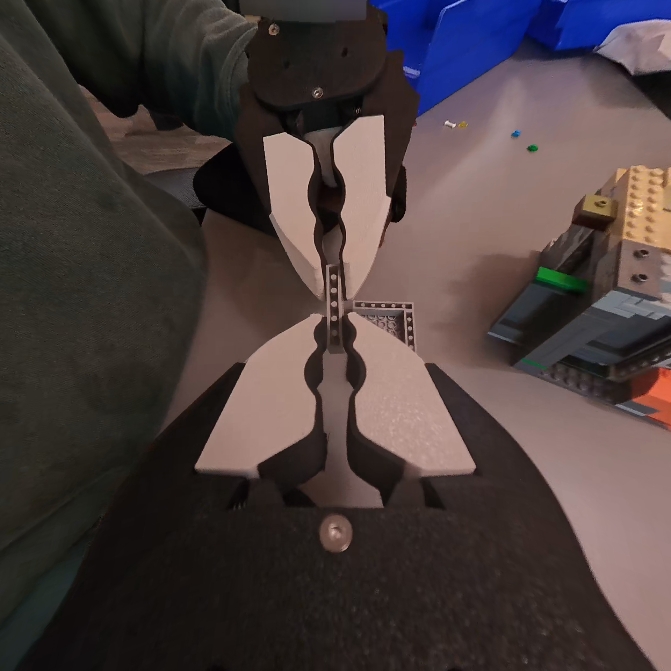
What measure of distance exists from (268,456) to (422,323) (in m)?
0.191

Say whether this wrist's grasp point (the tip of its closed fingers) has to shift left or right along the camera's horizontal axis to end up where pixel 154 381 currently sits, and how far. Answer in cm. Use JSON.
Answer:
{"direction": "left", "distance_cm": 12.5}

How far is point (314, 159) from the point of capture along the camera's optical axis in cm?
14.8

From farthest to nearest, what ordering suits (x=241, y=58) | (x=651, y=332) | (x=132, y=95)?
(x=132, y=95) → (x=241, y=58) → (x=651, y=332)

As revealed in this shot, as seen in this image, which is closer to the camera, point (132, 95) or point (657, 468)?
point (657, 468)

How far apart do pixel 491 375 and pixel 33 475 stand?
0.890 feet

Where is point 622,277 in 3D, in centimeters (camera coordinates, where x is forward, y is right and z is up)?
(12.7, 13.0, 2.6)

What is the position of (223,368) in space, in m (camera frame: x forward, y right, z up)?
(0.221, -0.088, -0.026)

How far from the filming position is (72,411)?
0.149 metres

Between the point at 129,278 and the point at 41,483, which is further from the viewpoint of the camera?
the point at 129,278

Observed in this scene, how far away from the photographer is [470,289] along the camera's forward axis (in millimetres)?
245

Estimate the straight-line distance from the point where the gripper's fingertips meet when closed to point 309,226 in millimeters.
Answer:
51

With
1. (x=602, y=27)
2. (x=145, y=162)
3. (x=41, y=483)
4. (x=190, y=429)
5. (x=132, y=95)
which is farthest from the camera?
(x=145, y=162)

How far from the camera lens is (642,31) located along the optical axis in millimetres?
362

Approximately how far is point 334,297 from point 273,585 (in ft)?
0.407

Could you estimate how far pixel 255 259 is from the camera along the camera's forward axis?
0.275 meters

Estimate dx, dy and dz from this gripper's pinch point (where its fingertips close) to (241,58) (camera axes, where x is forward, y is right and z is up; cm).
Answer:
(7.4, -7.3, 20.6)

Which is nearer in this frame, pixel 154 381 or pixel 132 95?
pixel 154 381

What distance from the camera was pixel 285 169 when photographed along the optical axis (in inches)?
5.90

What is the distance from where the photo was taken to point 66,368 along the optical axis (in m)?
0.149

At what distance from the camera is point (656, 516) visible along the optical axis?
0.532 feet

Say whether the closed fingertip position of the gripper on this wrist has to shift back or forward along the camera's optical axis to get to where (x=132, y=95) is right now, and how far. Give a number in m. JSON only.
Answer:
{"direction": "forward", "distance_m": 0.122}

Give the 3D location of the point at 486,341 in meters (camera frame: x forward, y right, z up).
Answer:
(0.221, 0.119, -0.005)

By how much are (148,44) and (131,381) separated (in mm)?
293

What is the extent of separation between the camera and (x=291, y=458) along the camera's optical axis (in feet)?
0.222

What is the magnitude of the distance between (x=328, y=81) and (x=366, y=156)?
4.2 centimetres

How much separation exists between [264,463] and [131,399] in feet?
0.528
